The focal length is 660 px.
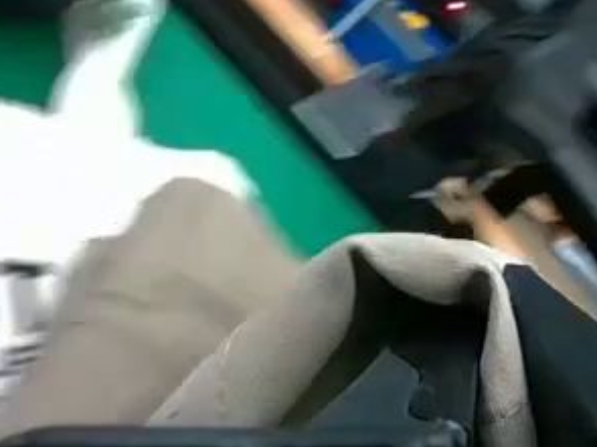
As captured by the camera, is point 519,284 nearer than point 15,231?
Yes

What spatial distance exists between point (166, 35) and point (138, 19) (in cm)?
5.0

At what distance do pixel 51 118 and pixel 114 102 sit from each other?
1.46 inches

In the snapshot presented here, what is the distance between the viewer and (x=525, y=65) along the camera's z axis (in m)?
0.380

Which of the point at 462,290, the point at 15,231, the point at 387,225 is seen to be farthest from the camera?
the point at 387,225

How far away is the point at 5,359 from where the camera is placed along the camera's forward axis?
254 millimetres

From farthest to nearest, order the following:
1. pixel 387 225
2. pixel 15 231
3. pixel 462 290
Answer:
pixel 387 225 > pixel 15 231 > pixel 462 290

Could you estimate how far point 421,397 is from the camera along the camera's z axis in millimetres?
62

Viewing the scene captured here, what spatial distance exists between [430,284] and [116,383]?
0.150 metres

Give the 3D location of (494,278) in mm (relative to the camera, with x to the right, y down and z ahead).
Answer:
(27, 8, 87)

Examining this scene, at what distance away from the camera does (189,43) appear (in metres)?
0.452

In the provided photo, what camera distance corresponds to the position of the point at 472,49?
0.411 meters

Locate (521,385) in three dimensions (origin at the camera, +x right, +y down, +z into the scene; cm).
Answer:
(2.7, 1.9, 7.6)

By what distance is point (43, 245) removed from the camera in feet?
0.949

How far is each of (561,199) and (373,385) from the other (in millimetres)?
695

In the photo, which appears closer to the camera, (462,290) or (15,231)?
(462,290)

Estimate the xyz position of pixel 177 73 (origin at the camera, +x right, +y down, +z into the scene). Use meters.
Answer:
(-0.074, -0.094, 0.423)

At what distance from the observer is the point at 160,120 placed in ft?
1.272

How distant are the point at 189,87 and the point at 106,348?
23.7 cm

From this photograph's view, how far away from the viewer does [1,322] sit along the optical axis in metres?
0.261

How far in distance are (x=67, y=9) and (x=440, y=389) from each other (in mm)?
358

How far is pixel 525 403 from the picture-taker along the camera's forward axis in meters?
0.078
